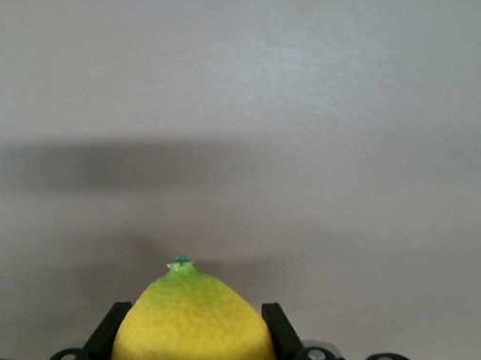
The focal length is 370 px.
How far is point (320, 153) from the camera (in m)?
0.216
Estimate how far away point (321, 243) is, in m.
0.225
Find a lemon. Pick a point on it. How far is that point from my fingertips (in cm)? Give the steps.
Where the fingertips would meet: pixel (198, 316), depth ≈ 16.4 cm
Lemon: pixel (194, 348), depth ≈ 11.1 cm
Forward = object depth - fingertip depth = 11.1 - 16.4 = -5.3 cm
Right of the fingertips ≈ 0.2 cm
Down from the fingertips ≈ -1.0 cm
Distance = sqrt(forward^2 + right^2 + down^2) = sqrt((-5.3)^2 + 0.2^2 + (-1.0)^2) = 5.4 cm
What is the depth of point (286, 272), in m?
0.228
